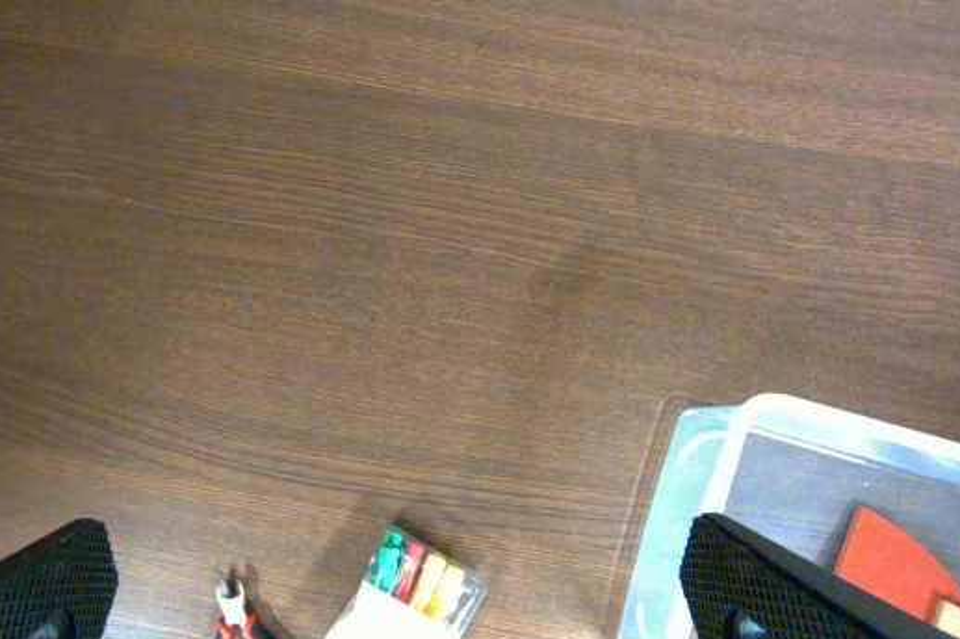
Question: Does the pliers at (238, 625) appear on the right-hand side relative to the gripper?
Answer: No

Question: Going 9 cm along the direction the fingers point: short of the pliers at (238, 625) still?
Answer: Yes

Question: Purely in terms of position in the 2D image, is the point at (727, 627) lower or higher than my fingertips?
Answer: Lower

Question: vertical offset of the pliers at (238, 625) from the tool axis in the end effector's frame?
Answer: 25.5 cm down

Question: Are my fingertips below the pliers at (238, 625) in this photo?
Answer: No

